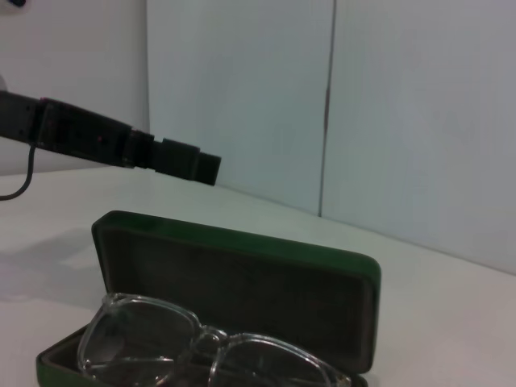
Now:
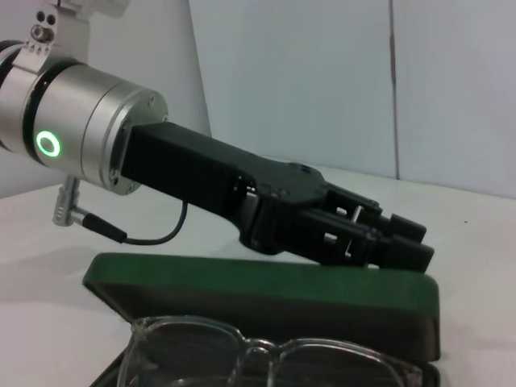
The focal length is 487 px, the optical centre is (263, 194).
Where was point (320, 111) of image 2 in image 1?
[257, 145]
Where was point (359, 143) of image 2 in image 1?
[289, 179]
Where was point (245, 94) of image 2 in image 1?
[188, 119]
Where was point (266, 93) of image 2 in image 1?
[209, 121]
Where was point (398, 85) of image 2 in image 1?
[329, 132]
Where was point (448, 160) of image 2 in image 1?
[364, 204]
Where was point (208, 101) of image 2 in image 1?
[151, 120]
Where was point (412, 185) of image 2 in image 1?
[331, 223]
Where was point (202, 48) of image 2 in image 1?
[153, 70]
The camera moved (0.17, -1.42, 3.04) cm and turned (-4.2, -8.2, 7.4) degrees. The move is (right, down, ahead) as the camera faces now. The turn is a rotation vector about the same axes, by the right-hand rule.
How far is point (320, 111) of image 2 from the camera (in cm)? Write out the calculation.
Match in image 1: (257, 145)
Lens distortion: small
With the camera's turn undone = (257, 145) rotated by (4.2, 8.2, -7.4) degrees = (318, 105)
Parallax in y = 105 - 111 = -6 px, too small to triangulate
Estimated depth ≈ 62.6 cm
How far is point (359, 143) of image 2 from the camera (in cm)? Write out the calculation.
Match in image 1: (289, 179)
Lens distortion: small
With the camera's turn undone = (289, 179) rotated by (4.2, 8.2, -7.4) degrees = (356, 135)
Parallax in y = 135 - 143 = -8 px, too small to triangulate
Estimated depth ≈ 59.1 cm
